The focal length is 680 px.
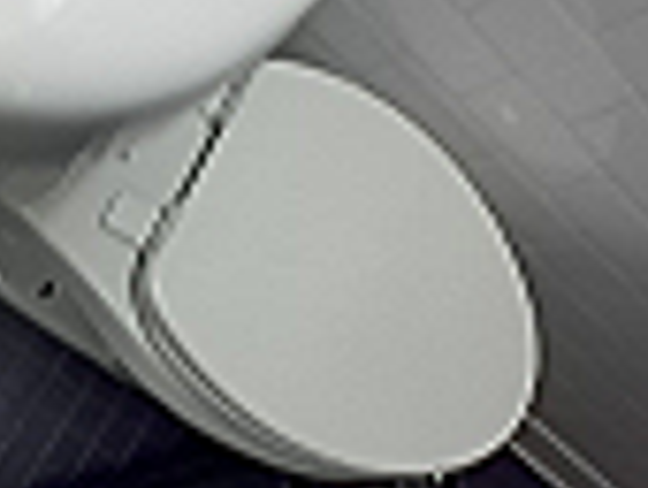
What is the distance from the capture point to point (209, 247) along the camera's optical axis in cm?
58.1

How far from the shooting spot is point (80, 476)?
35.91 inches

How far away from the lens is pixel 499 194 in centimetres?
79.9

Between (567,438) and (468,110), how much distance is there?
806 mm

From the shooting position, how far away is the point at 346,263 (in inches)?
25.84

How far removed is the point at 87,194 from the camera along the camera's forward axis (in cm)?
57.2

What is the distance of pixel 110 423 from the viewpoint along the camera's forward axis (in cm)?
95.2

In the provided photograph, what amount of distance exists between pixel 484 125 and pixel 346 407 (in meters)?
0.32

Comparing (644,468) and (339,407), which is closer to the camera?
(339,407)

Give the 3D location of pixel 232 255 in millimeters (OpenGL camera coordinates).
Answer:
(-80, -10, -591)

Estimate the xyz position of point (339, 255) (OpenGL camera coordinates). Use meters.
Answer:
(0.013, -0.011, -0.652)

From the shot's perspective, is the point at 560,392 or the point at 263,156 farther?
the point at 560,392

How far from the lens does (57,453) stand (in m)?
0.90

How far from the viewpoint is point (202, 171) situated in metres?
0.59

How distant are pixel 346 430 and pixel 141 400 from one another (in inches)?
18.10

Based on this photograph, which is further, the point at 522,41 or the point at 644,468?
the point at 644,468

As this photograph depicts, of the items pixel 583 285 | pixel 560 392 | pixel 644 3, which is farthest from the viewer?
pixel 560 392

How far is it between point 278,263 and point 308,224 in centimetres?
5.1

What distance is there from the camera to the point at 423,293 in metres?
0.70

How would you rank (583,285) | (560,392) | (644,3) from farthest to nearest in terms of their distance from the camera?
(560,392), (583,285), (644,3)

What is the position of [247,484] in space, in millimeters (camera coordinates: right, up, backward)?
(-92, -286, -807)

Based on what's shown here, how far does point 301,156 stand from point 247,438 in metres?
0.26

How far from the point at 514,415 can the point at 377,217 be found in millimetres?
257
